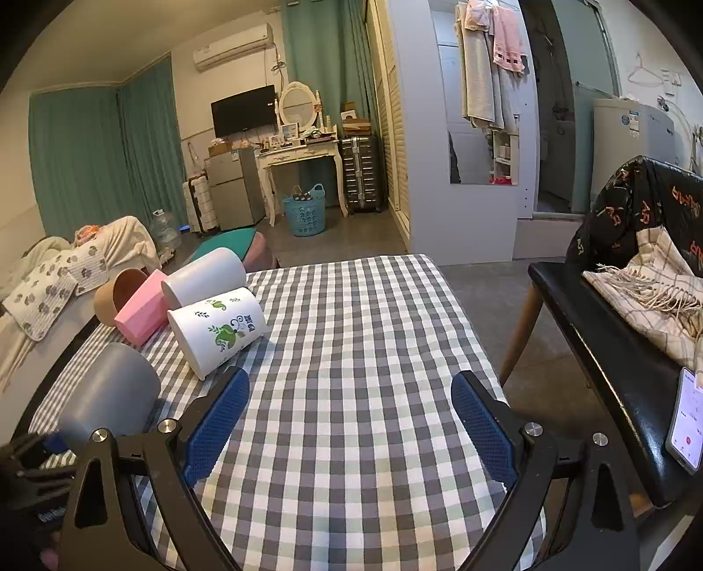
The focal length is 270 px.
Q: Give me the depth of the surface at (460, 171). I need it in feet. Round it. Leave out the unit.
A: 4
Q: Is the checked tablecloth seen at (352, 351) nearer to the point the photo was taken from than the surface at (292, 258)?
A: Yes.
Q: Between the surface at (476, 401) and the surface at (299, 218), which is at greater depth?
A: surface at (299, 218)
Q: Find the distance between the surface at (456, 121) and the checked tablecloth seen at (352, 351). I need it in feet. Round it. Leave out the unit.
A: 4
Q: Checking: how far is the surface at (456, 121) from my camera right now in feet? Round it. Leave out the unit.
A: 3
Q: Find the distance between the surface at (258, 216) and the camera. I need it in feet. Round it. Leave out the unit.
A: 9
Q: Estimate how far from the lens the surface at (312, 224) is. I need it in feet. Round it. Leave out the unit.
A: 7
